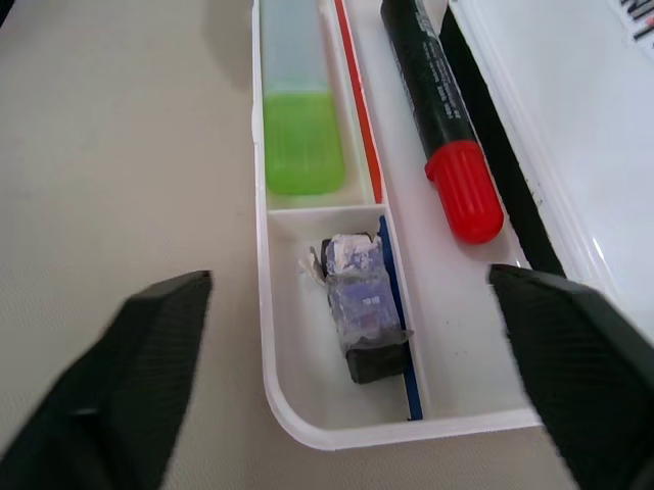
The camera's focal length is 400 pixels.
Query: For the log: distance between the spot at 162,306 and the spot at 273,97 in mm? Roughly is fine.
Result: approx 96 mm
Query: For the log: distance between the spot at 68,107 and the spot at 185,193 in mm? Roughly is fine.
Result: approx 69 mm
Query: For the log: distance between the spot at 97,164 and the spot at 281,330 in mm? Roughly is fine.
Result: approx 98 mm
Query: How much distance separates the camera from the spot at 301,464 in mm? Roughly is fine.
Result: Around 108 mm.
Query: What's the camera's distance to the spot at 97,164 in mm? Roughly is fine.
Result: It's 155 mm away.
